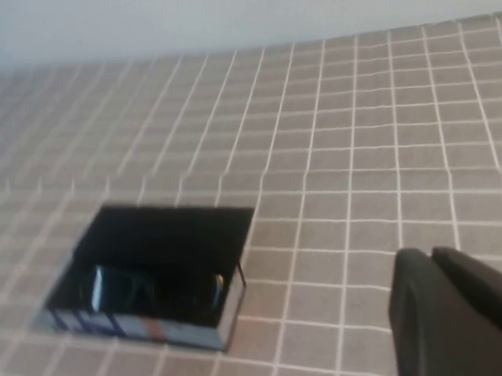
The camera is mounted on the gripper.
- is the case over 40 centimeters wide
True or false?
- false
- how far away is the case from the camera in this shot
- About 44.3 centimeters.
